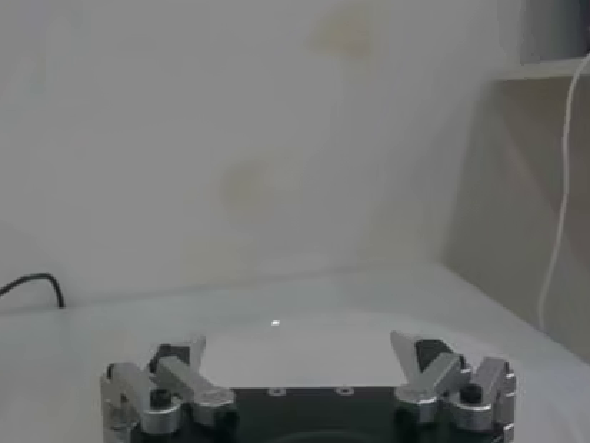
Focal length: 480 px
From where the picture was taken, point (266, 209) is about 0.627 m away.
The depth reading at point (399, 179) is 0.656 m.
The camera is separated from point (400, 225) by 0.672 m.
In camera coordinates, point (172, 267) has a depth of 0.619 m.
